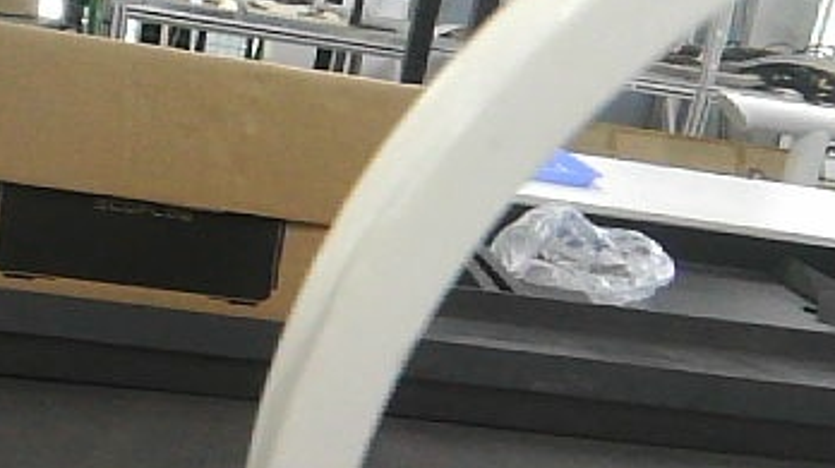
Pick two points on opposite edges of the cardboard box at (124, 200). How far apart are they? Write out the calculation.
Actual span ≈ 21.2 cm
Edges: (111, 298), (147, 46)
Span in pixels = √((147 − 111)² + (298 − 46)²) = 255 px
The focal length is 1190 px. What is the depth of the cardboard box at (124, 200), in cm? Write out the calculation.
Distance = focal length × actual span / span in pixels = 1190 × 21.2 / 255 = 98.9 cm
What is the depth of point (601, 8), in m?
0.09
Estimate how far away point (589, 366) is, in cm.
103.2
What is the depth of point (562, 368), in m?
1.03
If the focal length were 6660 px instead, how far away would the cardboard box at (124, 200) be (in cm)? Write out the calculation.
Distance = focal length × actual span / span in pixels = 6660 × 21.2 / 255 = 553.7 cm
